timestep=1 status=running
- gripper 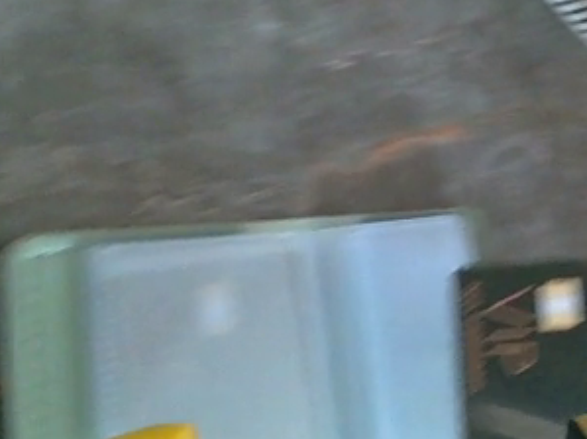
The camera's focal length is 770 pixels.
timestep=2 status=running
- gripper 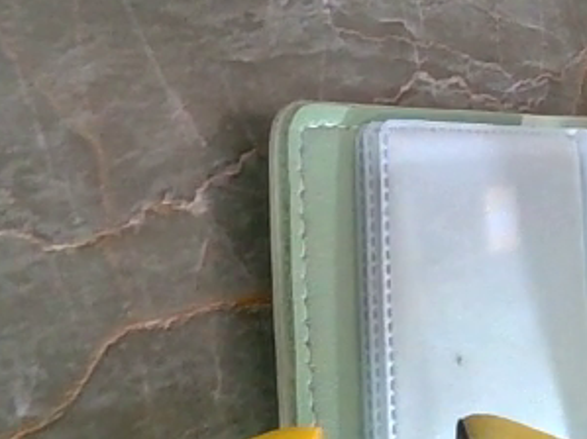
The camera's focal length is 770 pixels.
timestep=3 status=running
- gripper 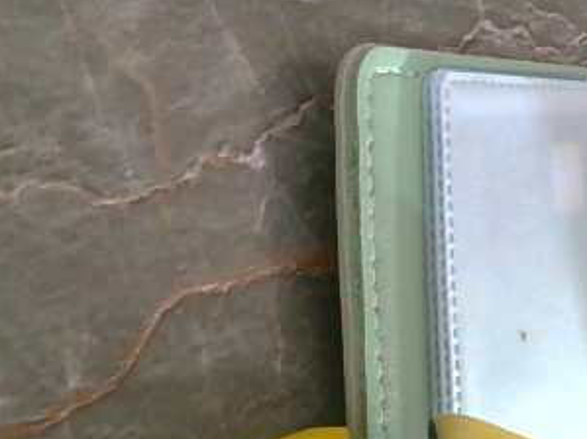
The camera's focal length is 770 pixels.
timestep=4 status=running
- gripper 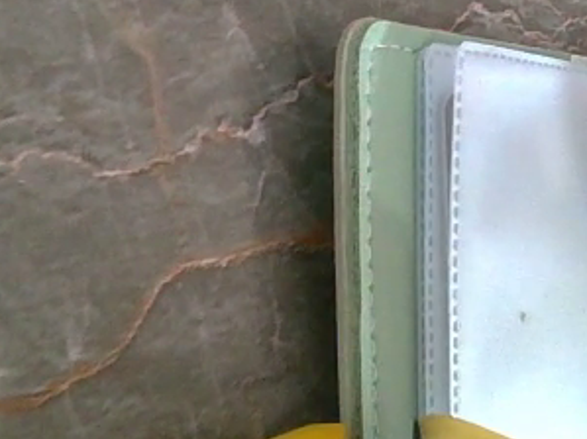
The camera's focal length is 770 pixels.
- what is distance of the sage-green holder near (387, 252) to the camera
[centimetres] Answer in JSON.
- {"value_cm": 9.7}
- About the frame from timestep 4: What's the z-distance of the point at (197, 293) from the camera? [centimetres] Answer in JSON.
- {"value_cm": 9.2}
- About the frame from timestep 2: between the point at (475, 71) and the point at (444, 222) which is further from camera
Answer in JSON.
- {"value": "point at (475, 71)"}
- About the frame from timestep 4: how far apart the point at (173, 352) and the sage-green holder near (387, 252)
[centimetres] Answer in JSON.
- {"value_cm": 2.8}
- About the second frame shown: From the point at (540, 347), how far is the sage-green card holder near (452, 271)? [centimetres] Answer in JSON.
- {"value_cm": 2.6}
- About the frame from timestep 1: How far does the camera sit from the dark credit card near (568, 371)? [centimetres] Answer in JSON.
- {"value_cm": 17.9}
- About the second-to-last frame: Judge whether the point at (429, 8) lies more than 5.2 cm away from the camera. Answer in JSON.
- {"value": true}
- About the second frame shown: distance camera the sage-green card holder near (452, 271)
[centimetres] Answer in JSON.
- {"value_cm": 12.0}
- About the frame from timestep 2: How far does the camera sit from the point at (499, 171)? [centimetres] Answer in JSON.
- {"value_cm": 12.7}
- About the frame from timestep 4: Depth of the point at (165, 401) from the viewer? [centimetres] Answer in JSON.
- {"value_cm": 8.9}
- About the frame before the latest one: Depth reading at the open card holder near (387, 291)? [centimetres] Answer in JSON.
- {"value_cm": 9.8}
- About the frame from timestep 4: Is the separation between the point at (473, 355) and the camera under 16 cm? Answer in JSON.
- {"value": true}
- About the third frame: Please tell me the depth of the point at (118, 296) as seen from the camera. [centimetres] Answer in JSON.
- {"value_cm": 8.7}
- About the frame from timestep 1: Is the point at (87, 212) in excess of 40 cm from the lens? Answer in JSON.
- {"value": false}
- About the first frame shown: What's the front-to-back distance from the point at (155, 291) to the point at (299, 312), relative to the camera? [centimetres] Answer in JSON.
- {"value_cm": 2.5}
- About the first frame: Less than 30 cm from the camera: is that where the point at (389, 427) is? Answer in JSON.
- {"value": true}
